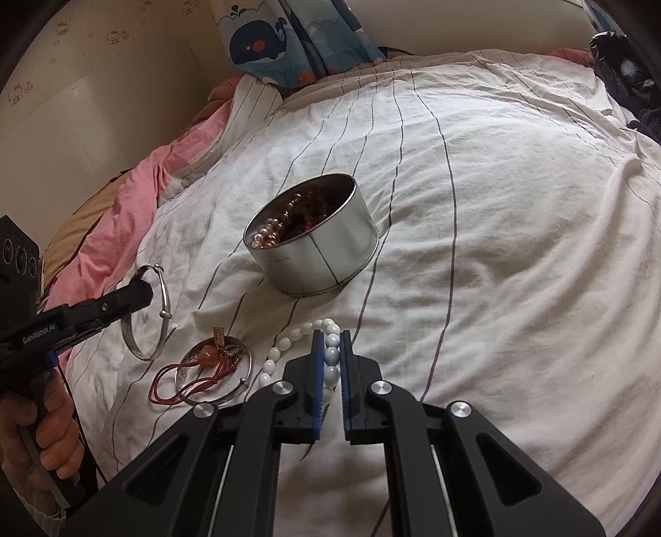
(1) what depth is pixel (534, 160) at
Answer in cm. No need to be exact.
Solution: 17
(2) Of the two, pixel (381, 414) and pixel (402, 155), which is closest to the camera?
Solution: pixel (381, 414)
(3) Could you check which is nearer to the camera, pixel (435, 205) or pixel (448, 158)?
Solution: pixel (435, 205)
